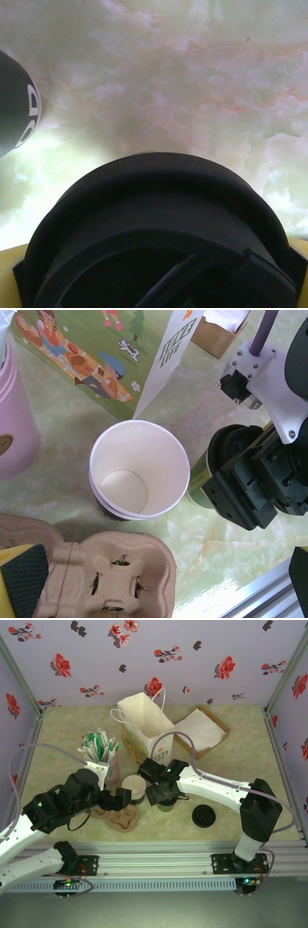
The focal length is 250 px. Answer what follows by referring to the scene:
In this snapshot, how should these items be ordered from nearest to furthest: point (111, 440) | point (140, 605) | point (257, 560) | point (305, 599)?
1. point (305, 599)
2. point (111, 440)
3. point (140, 605)
4. point (257, 560)

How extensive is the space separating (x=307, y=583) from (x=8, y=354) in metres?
0.23

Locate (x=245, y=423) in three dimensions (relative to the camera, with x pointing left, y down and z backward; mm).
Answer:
(-162, -72, -436)

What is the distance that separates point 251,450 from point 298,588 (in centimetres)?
12.2

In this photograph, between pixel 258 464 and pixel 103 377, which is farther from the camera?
pixel 103 377

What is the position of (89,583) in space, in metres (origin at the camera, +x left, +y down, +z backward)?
(0.065, 0.121, -0.258)

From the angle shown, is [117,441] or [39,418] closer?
[117,441]

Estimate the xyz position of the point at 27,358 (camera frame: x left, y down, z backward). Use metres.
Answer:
(0.181, -0.151, -0.366)

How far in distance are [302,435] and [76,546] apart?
0.22 meters

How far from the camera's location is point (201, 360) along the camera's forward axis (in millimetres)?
459

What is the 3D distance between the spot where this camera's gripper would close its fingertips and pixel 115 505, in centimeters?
11.2

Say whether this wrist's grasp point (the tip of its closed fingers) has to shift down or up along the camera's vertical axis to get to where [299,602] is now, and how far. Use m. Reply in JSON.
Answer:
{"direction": "down", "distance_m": 0.019}

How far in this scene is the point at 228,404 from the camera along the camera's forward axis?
44.1 centimetres

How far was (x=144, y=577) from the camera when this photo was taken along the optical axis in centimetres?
28.1

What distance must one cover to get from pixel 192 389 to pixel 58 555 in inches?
12.82

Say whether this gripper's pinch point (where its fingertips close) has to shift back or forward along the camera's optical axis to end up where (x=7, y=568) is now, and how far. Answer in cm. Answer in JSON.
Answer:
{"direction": "back", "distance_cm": 2.1}

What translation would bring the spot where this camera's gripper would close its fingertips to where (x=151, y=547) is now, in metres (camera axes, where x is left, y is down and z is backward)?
(0.008, 0.056, -0.166)

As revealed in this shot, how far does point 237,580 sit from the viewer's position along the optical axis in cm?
33.4

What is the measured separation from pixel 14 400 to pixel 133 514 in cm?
13.8

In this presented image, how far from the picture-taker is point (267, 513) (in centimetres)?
20.3

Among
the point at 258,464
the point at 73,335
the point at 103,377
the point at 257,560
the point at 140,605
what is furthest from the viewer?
the point at 257,560

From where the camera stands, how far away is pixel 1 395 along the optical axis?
0.19 m

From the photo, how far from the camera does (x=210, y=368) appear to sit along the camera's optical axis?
45.8 cm

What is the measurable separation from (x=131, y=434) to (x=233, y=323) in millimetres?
392

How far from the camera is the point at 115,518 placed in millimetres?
299

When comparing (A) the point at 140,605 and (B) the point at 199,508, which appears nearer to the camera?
(A) the point at 140,605

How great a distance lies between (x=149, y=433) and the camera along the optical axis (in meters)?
0.24
